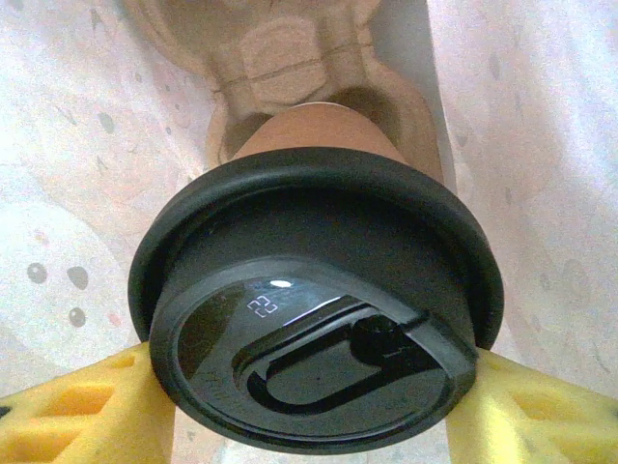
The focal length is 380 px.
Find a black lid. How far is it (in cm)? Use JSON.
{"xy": [316, 287], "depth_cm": 7.1}
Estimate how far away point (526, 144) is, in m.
0.198
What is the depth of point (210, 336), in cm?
7.9
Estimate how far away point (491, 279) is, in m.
0.086
